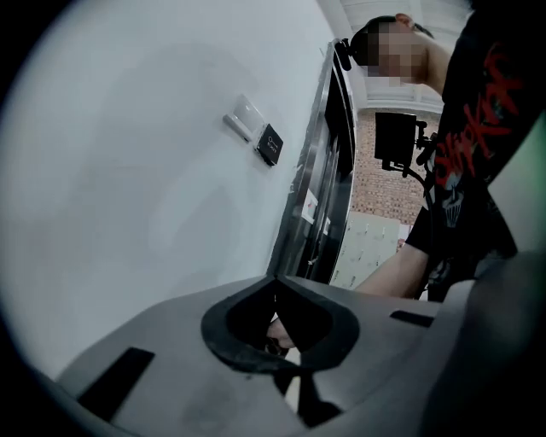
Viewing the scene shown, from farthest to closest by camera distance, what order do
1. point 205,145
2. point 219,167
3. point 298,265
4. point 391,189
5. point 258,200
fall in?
point 391,189 → point 298,265 → point 258,200 → point 219,167 → point 205,145

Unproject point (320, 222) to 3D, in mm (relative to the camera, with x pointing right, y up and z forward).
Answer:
(458, -47, 1218)

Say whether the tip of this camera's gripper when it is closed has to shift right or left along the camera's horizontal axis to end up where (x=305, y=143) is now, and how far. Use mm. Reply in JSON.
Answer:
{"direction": "right", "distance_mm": 118}

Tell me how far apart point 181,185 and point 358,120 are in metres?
3.670

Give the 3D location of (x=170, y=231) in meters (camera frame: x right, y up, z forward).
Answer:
(-0.167, -0.023, 0.176)

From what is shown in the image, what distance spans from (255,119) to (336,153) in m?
1.428

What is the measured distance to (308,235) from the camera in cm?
120.8

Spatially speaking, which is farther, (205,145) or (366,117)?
(366,117)

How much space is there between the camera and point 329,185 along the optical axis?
1.317 metres

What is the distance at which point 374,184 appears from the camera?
2.030 metres

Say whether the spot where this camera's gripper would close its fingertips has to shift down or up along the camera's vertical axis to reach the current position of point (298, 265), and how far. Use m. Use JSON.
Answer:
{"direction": "down", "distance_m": 0.396}

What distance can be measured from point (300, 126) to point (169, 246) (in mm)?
547

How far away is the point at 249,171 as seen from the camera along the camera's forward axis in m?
0.296

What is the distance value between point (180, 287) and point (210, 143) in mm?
273

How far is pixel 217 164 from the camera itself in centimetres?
22.5

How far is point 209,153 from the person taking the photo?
0.207m

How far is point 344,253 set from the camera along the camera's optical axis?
1.865m

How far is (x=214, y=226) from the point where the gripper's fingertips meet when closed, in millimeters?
188

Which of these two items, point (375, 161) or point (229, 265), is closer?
point (229, 265)

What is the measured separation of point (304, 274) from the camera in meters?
1.150

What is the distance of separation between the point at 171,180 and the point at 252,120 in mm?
220

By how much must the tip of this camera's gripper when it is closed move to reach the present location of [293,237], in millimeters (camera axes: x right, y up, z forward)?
(61, -18, 340)

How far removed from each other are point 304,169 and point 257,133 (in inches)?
8.62

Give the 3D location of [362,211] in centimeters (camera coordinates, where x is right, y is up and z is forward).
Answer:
(163.1, 11.6, 210.3)

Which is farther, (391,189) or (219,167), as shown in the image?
(391,189)

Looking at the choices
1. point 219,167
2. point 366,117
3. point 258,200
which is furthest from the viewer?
point 366,117

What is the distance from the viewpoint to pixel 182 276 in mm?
196
